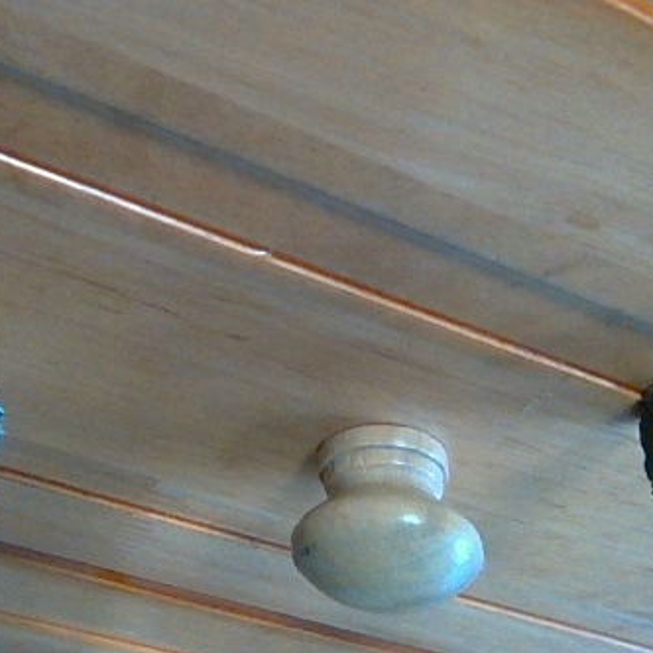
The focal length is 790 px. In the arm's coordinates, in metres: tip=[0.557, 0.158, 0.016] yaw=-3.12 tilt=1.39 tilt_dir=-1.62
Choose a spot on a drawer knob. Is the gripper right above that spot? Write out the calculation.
Drawer knob: at (388, 541)
Going straight down, the gripper lands at: (302, 405)
Error right in the picture ~ 0.015 m
Error up in the picture ~ -0.012 m
Picture right, in the arm's axes = (cos(yaw), sin(yaw)) = (cos(-3.12), sin(-3.12)) = (-1.000, -0.022)
Picture up, in the arm's axes = (-sin(yaw), cos(yaw)) = (0.022, -1.000)
Move = error right * picture right + error up * picture up = 0.015 * (-1.000, -0.022) + (-0.012) * (0.022, -1.000) = (-0.015, 0.012) m
Goal = tip + move = (0.557, 0.158) + (-0.015, 0.012) = (0.542, 0.170) m
Distance to move = sqrt((-0.015)**2 + 0.012**2) = 0.019 m
Lined up (within 0.02 m)? 0.019 < 0.02, so yes
